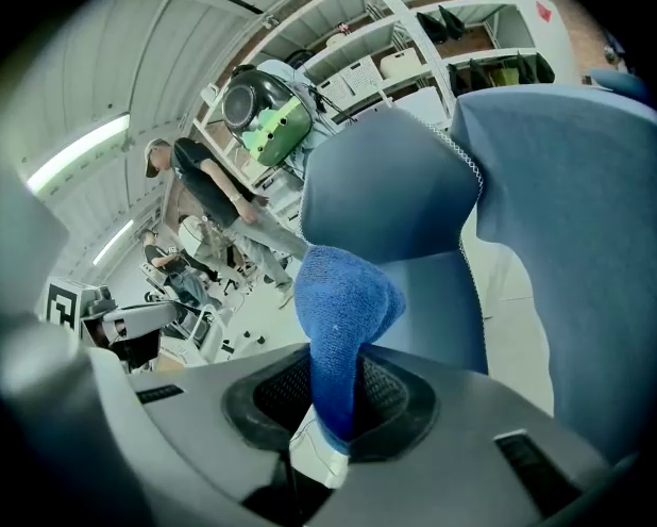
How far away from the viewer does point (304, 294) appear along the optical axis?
0.10 meters

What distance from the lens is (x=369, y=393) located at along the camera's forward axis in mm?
73

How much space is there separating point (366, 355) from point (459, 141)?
37.4cm

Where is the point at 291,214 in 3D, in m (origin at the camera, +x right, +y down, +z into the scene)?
(-0.396, -0.527, 1.665)

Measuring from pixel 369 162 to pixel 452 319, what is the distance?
381mm

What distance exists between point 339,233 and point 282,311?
1112 mm

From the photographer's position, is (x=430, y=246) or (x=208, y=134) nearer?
(x=430, y=246)

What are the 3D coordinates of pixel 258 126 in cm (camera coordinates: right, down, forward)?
(-25.5, -49.7, 45.2)

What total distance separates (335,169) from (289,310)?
1.18 m

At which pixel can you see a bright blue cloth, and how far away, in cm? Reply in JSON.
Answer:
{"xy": [340, 330], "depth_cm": 8.3}

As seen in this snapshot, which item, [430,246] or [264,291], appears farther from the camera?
[264,291]

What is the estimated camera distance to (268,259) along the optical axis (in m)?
1.28

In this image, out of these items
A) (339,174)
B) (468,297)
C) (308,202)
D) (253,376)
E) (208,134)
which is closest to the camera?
(253,376)

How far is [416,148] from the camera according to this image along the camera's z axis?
0.26 metres

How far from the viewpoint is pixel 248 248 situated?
3.825ft

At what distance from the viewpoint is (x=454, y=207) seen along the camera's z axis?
0.958 ft

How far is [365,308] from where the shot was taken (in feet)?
0.29

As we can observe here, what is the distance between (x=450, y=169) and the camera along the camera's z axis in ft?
0.80
